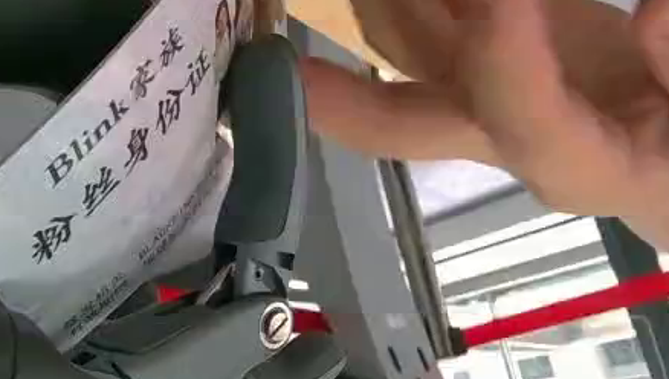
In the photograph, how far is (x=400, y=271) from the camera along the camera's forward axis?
142.1cm

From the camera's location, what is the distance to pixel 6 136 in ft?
6.62

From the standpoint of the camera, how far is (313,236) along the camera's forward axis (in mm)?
1324

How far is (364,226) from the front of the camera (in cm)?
137.9

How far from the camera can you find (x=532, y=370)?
3.69 metres

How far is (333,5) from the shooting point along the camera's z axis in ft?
1.69
